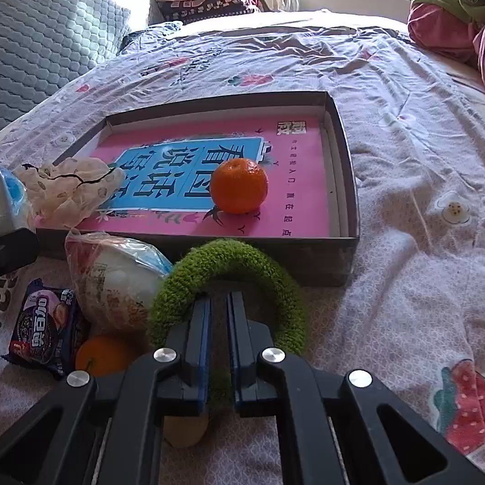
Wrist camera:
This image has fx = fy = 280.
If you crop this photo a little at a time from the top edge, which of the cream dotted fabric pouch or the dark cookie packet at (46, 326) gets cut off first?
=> The cream dotted fabric pouch.
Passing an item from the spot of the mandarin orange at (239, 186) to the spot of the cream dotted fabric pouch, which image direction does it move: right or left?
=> Left.
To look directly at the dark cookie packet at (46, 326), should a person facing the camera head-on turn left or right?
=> Right.
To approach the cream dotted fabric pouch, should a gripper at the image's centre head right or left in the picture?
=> Left.
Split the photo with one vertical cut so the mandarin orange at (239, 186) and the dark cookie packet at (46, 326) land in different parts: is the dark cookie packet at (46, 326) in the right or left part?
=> Left.
